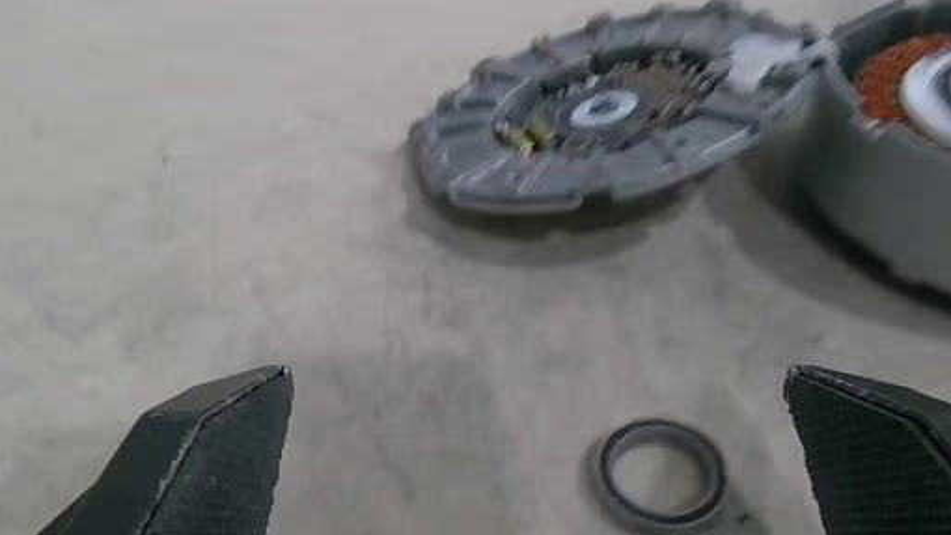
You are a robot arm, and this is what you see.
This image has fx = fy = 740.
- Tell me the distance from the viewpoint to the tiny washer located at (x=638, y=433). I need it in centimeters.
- 12.1 centimeters.
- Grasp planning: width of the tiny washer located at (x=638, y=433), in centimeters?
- 1.9 centimeters.
